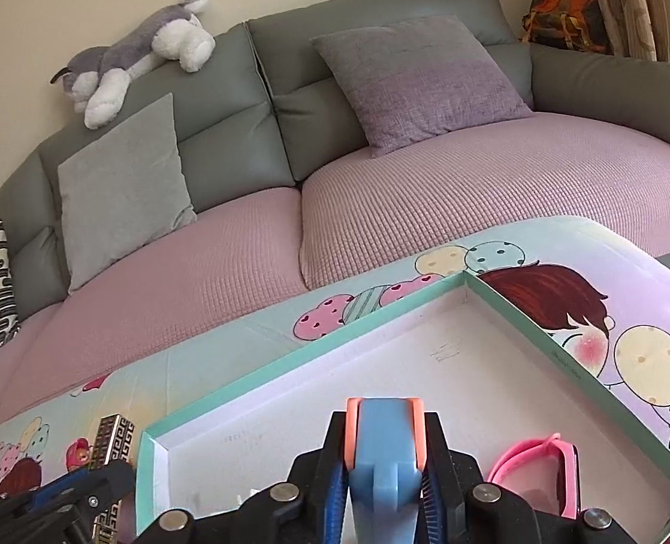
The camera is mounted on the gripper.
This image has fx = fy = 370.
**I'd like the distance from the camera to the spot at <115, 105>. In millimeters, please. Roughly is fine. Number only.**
830

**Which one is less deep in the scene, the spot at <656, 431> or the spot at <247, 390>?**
spot at <656, 431>

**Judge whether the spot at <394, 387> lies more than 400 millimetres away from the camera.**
no

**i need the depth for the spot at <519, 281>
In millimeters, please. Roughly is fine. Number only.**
278

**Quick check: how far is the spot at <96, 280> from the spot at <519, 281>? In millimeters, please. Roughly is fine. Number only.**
854

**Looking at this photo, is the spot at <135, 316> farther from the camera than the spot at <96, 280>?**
no

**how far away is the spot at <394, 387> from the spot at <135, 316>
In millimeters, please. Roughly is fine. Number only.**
443

